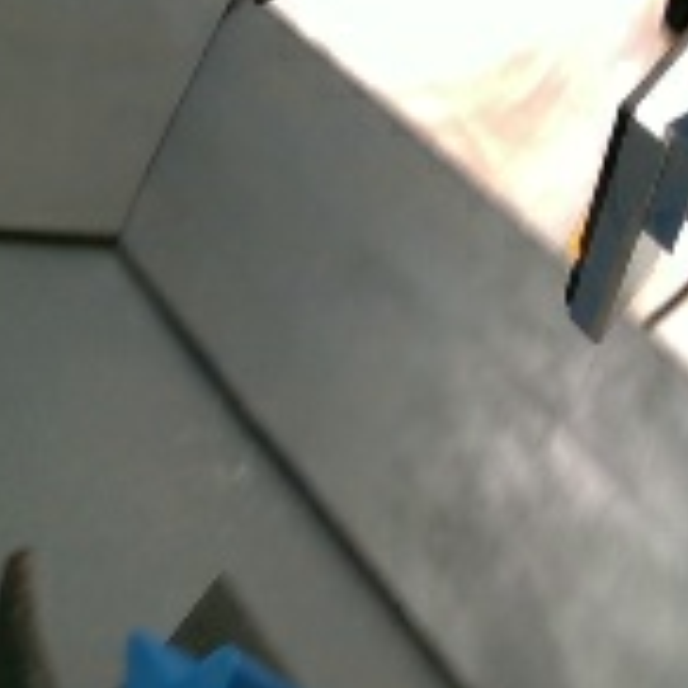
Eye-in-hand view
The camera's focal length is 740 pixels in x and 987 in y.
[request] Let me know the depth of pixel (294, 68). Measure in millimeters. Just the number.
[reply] 572
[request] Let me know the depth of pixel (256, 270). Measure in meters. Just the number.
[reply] 0.50
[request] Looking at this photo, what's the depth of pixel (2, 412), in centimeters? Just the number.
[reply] 36
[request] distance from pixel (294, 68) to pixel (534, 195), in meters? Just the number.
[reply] 0.20
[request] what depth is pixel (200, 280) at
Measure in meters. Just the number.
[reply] 0.50
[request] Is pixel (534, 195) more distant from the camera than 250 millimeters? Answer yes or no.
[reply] yes
